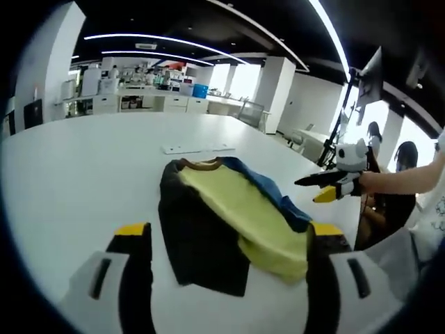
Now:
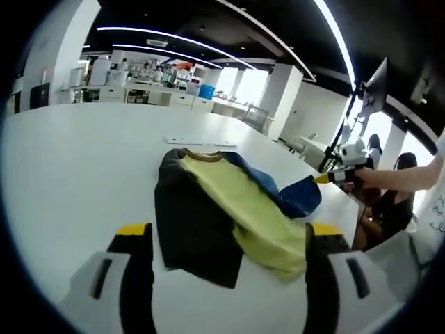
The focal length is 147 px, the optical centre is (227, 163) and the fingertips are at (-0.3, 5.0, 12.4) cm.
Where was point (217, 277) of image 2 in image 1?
[228, 288]
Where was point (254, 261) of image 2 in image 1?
[260, 269]
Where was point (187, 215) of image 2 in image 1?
[192, 231]
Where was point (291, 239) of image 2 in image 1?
[293, 244]
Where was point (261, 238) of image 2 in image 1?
[265, 247]
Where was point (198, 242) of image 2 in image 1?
[206, 257]
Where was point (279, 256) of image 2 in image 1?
[283, 262]
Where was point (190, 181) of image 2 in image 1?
[191, 196]
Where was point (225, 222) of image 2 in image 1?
[230, 234]
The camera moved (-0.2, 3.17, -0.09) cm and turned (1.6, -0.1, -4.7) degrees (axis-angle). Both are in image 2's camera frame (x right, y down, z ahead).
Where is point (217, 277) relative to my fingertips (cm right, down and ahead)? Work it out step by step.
In image 1: (228, 288)
Lens distortion: too large to triangulate
Depth ≈ 15.0 cm
Right of the camera ≈ -1.4 cm
Down from the camera ≈ 15.2 cm
From the fingertips = (right, down, depth) - fingertips = (-1.4, 15.2, 15.0) - (-0.3, 5.0, 12.4) = (-1.1, 10.2, 2.6) cm
Between the fingers? no
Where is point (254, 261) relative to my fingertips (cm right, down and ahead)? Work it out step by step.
In image 1: (260, 269)
Lens distortion: too large to triangulate
Depth ≈ 18.7 cm
Right of the camera ≈ 4.1 cm
Down from the camera ≈ 15.3 cm
From the fingertips = (right, down, depth) - fingertips = (4.1, 15.3, 18.7) - (-0.3, 5.0, 12.4) = (4.4, 10.3, 6.3) cm
Between the fingers? no
